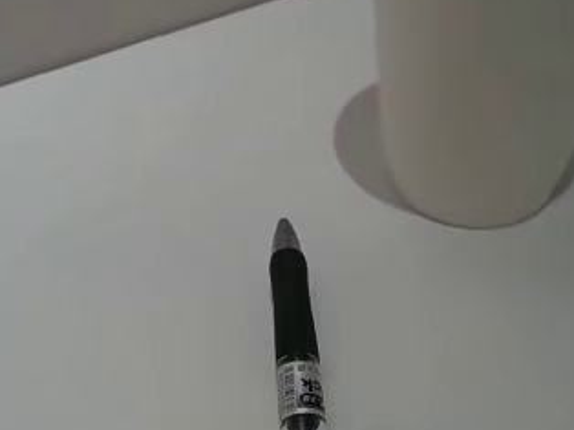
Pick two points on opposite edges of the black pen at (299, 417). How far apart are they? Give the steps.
Physical span: about 1.1 cm
Edge pixels: (280, 419), (324, 415)
Span in the image = sqrt((324 - 280)^2 + (419 - 415)^2) = 44 px
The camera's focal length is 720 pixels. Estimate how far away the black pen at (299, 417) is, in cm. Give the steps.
Depth = focal length * physical span / span in the image = 720 * 1.1 / 44 = 18.0 cm
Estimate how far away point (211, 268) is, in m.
0.24
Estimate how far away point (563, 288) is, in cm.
22.6
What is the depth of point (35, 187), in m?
0.27
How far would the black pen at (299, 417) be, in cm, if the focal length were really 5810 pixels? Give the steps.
Depth = focal length * physical span / span in the image = 5810 * 1.1 / 44 = 145.3 cm
